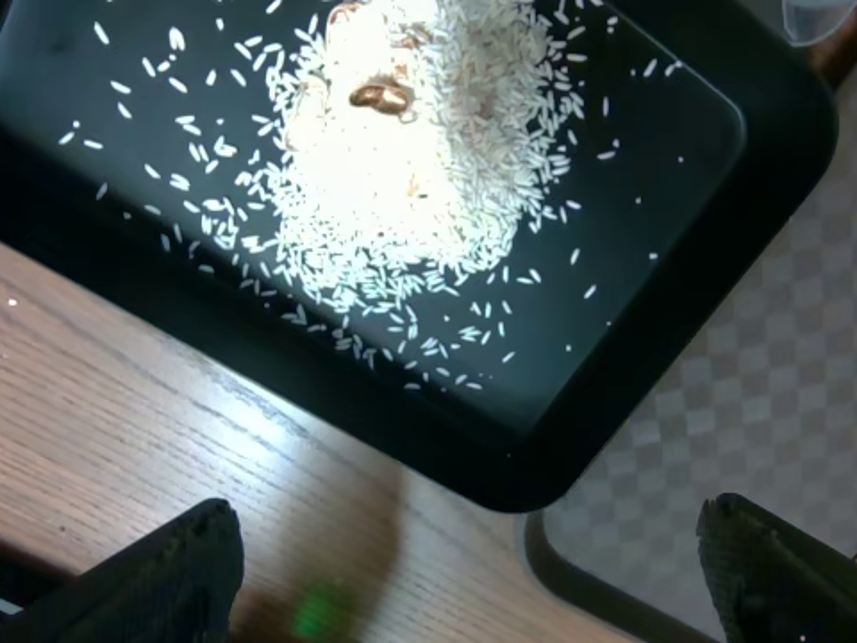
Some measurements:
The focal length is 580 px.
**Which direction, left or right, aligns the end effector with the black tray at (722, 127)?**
The black tray at (722, 127)? right.

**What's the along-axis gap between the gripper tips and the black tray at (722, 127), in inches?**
Approx. 6.2 inches.

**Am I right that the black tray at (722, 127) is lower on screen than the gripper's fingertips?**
No.

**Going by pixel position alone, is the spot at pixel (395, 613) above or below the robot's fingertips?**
In the image, the spot at pixel (395, 613) is below the robot's fingertips.

